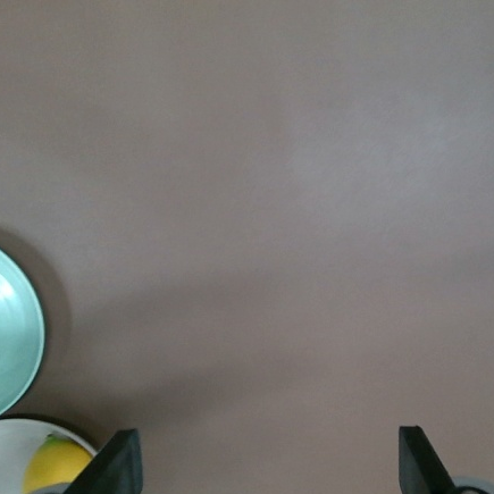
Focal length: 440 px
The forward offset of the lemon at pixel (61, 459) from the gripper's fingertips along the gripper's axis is 0.23 metres.
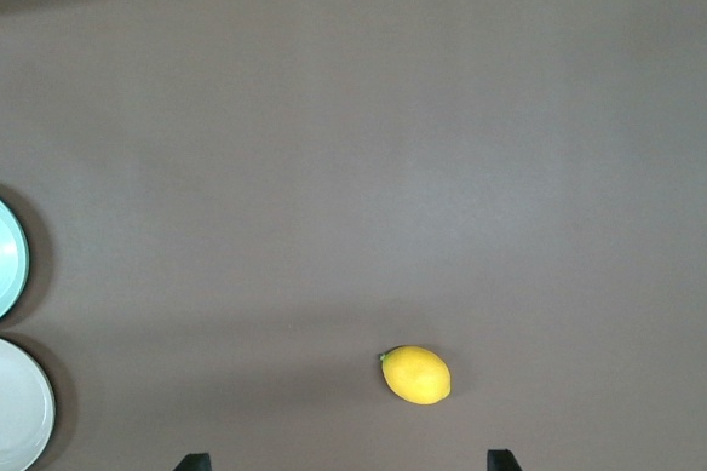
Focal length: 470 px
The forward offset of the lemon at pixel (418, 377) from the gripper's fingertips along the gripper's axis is 0.38 metres.
